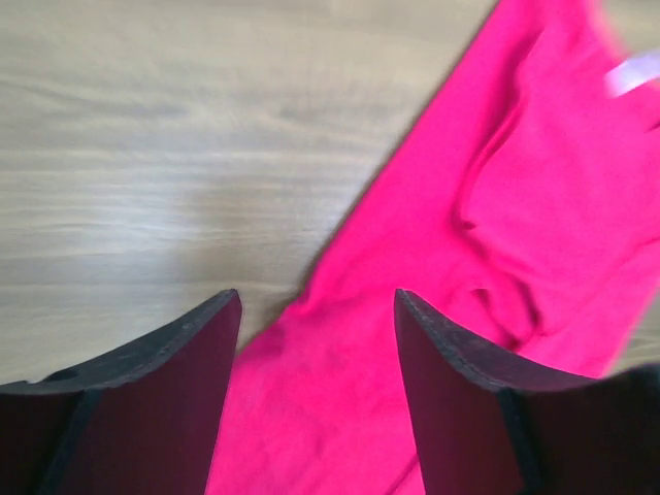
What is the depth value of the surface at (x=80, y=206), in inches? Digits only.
9.1
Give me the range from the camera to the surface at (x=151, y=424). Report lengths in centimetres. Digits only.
7.8
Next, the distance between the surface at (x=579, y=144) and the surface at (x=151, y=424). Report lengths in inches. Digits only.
13.7
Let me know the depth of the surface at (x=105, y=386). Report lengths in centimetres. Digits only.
6.5
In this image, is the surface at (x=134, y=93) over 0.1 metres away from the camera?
Yes
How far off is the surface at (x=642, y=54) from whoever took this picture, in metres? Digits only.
0.337
